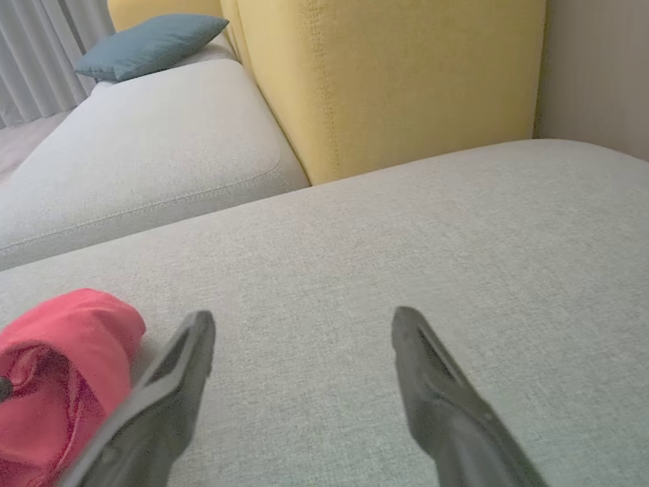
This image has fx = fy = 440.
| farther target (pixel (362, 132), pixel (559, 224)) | pixel (362, 132) |
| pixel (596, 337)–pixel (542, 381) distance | 4.6 centimeters |
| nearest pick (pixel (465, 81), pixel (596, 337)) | pixel (596, 337) |
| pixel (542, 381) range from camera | 22.1 centimeters |
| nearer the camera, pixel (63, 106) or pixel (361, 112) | pixel (361, 112) |
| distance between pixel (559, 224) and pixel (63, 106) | 394.5 centimeters |
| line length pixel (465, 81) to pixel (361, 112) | 13.2 centimeters |
